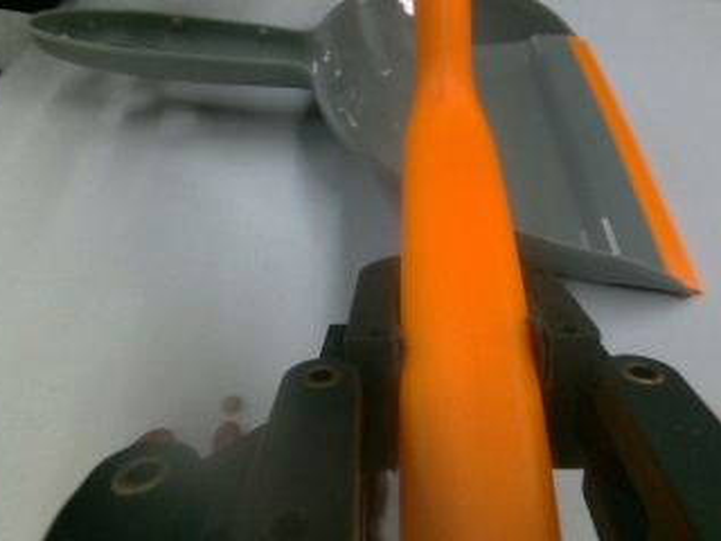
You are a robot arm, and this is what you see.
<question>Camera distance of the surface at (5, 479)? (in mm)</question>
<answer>134 mm.</answer>
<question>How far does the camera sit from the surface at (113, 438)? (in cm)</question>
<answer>14.0 cm.</answer>
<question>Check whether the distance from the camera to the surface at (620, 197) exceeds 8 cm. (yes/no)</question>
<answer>Yes.</answer>
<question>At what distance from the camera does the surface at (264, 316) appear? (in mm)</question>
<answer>164 mm.</answer>
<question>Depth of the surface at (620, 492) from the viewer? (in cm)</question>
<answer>6.0 cm.</answer>
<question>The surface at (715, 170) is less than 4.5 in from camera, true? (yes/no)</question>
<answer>No.</answer>
